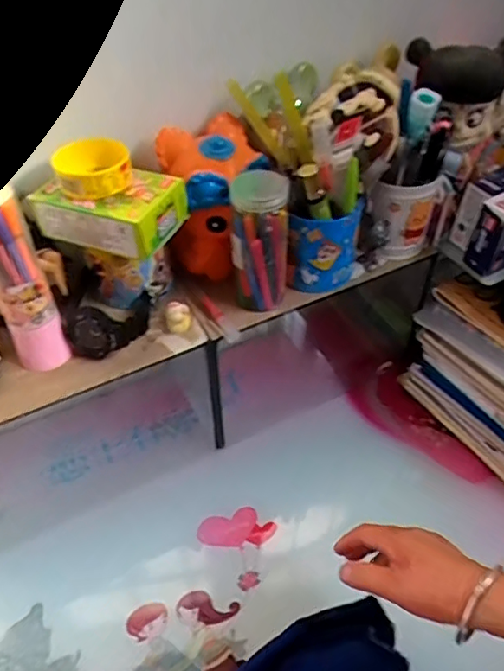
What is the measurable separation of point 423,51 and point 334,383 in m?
0.41

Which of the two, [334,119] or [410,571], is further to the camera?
[334,119]

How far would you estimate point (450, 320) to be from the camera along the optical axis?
0.64m

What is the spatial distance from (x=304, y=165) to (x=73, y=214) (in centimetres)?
22.0

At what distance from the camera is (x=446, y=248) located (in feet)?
2.16

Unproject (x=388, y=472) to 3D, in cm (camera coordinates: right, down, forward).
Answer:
(19.3, 19.4, 76.1)

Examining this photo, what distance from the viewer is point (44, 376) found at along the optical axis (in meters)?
0.50

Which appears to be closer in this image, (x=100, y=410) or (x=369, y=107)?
(x=369, y=107)

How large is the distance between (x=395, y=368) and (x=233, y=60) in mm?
523

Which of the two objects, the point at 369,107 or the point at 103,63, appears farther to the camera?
the point at 103,63

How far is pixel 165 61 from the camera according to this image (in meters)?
0.90

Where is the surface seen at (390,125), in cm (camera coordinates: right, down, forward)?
(13.6, -20.6, 52.8)

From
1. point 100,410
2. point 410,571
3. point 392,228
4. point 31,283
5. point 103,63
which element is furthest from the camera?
point 103,63

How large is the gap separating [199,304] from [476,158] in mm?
425

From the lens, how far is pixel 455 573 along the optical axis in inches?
15.69

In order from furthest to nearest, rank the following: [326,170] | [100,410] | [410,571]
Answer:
[100,410] → [326,170] → [410,571]

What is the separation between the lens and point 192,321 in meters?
0.55

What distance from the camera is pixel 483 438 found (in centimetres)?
67.4

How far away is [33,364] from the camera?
50.5 centimetres

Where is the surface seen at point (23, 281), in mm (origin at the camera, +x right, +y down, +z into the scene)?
(-193, -46, 455)

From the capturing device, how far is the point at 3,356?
0.52 meters

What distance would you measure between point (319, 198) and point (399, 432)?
1.175 ft

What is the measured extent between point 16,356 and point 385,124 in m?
0.42
